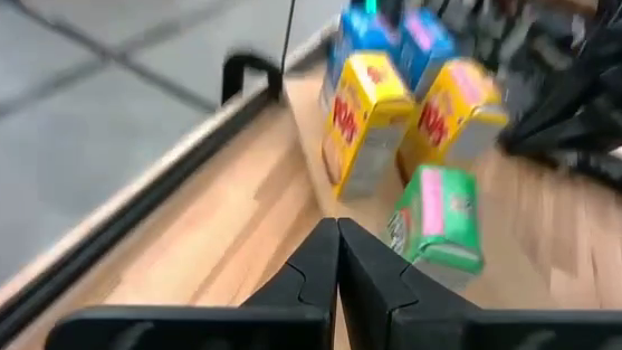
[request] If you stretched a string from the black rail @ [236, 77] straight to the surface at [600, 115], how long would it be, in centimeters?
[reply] about 43.2 centimeters
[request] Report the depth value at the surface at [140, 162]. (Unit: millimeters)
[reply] about 1372 millimeters
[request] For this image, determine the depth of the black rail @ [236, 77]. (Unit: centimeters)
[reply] about 53.3 centimeters
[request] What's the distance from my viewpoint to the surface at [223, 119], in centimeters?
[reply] about 45.9 centimeters
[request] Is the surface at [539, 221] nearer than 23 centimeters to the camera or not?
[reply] no
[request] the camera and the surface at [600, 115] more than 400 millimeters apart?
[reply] no
